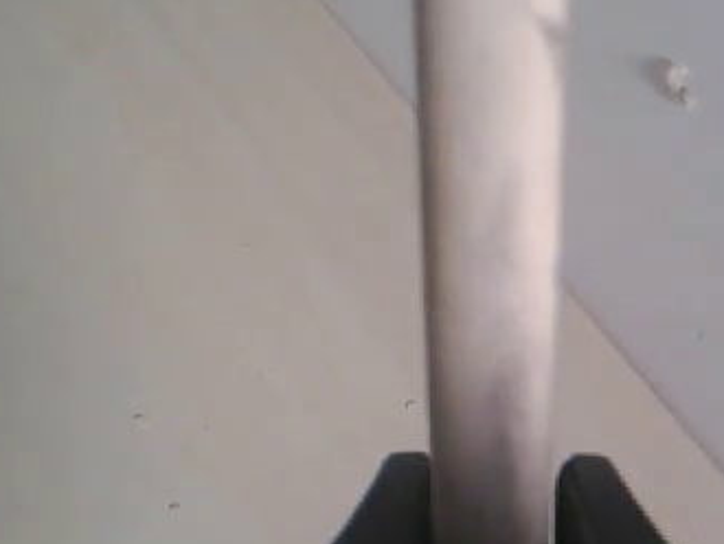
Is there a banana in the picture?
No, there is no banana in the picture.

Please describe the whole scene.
A pale, smooth, rod-like object runs from the top of the view down to the bottom, where it passes between two dark gripper fingers. Behind it is a plain beige surface with a few tiny dark marks, and a diagonal edge separates it from a bluish-grey area on the right. A small whitish object sits in the grey area near the upper right.

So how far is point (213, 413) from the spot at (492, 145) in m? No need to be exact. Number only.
0.36

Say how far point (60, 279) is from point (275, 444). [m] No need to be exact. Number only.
0.11

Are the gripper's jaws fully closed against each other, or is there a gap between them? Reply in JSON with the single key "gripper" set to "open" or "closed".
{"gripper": "open"}

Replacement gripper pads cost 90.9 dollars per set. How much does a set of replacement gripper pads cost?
90.9 dollars

